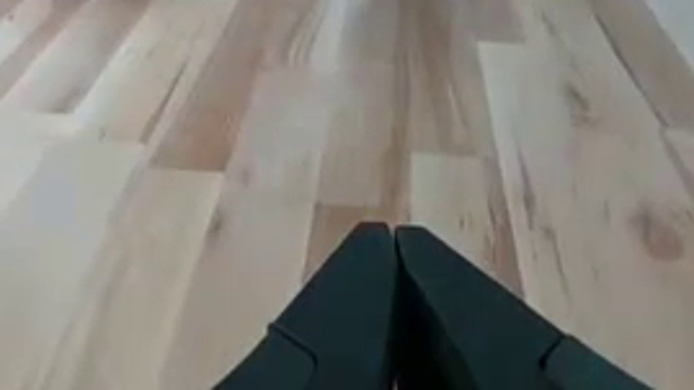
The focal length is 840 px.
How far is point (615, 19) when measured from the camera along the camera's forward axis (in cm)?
57.7

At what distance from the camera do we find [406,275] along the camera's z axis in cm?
9.1

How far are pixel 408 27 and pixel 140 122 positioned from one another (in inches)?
7.98

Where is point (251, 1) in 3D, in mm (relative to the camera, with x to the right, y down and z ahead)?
(-68, -137, 580)

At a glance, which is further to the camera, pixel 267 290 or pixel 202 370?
pixel 267 290

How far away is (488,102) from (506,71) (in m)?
0.047

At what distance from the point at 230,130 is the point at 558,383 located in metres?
0.372

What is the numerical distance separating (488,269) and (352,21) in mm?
261

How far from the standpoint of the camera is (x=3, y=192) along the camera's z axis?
1.227 feet

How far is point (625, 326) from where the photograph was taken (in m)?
0.319

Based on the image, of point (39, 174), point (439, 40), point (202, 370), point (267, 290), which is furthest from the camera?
point (439, 40)

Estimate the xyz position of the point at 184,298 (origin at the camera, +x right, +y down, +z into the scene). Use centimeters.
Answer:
(-6.2, 3.9, 32.3)

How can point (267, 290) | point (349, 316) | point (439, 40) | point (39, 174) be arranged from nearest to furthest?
point (349, 316) < point (267, 290) < point (39, 174) < point (439, 40)

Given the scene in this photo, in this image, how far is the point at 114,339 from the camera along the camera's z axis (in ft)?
0.994

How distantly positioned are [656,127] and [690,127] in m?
0.019

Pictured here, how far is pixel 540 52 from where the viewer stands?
525 millimetres

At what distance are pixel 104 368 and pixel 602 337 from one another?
179 mm

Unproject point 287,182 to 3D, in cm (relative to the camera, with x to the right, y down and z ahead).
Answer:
(-2.8, -0.7, 39.1)

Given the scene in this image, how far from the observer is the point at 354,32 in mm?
542

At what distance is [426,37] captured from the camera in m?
0.538

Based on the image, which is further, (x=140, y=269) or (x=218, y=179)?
(x=218, y=179)

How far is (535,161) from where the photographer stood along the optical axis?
41.6 cm
